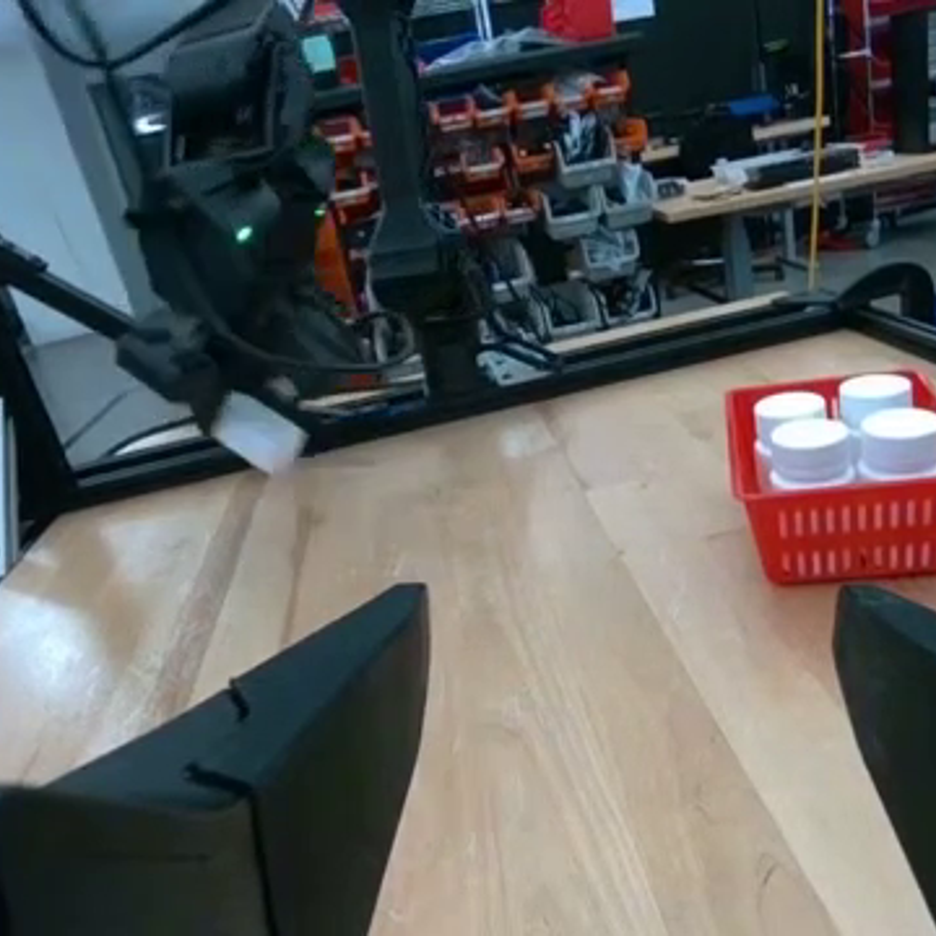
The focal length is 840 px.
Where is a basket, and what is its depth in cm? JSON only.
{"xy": [864, 531], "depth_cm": 39.3}
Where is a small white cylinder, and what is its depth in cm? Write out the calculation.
Location: (882, 391)
Opposite edges: (841, 401), (911, 401)
Size in the image = 911 - 841 = 70 px
Physical size ≈ 3.4 cm
Distance from the camera = focal length · physical size / size in the image = 840 · 3.4 / 70 = 40.8 cm
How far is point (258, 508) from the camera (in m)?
0.645
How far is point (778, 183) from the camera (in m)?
2.411
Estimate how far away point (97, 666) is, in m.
0.467
